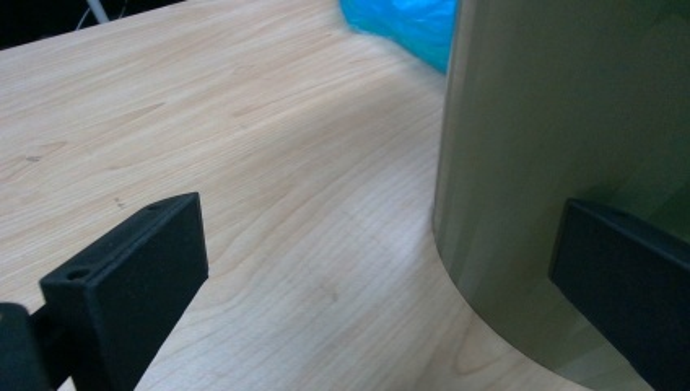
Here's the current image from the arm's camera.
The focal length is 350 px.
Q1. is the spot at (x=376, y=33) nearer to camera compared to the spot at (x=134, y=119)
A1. No

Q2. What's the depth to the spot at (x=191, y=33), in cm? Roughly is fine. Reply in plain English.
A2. As far as I can tell, the spot at (x=191, y=33) is 37 cm from the camera.

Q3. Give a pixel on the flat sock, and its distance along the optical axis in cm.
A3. I can't find the flat sock in this picture.

